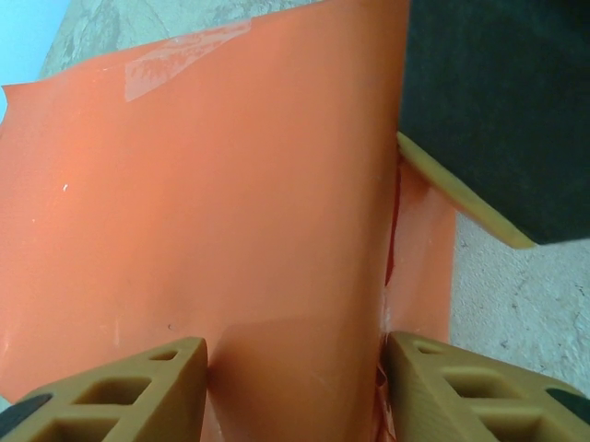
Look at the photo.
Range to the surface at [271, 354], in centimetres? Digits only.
8.6
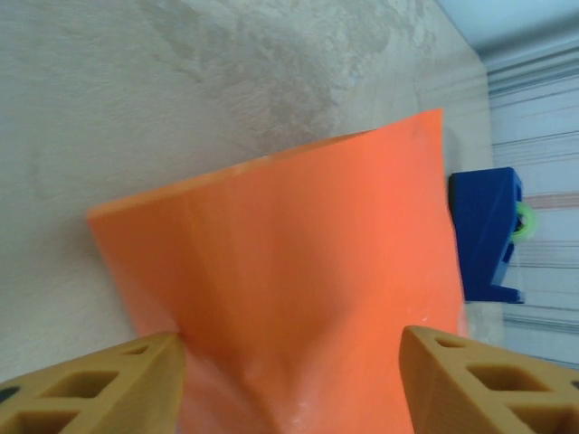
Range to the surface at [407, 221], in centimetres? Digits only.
13.9
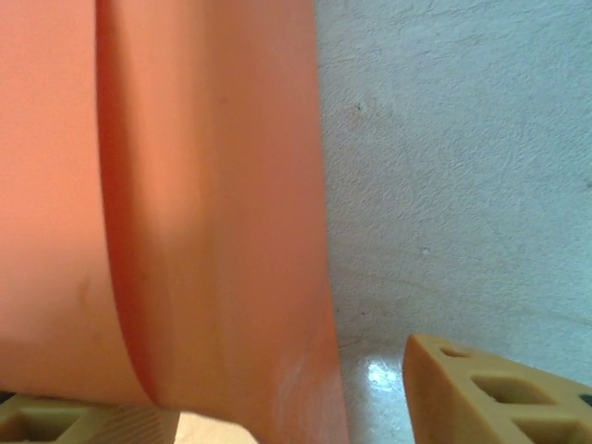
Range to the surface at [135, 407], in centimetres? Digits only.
6.6
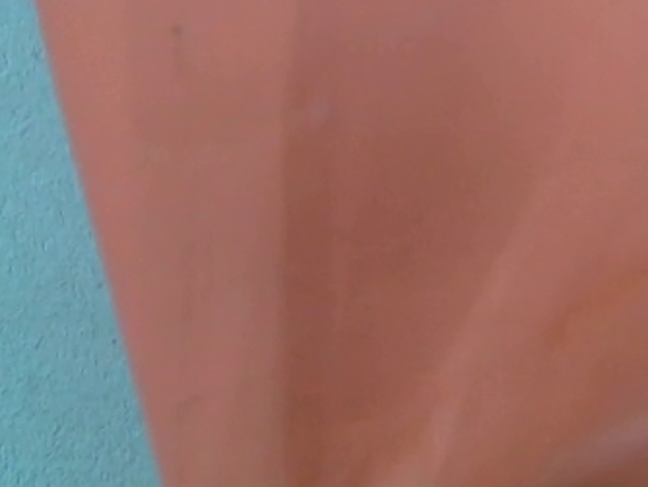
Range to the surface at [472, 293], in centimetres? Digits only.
10.3
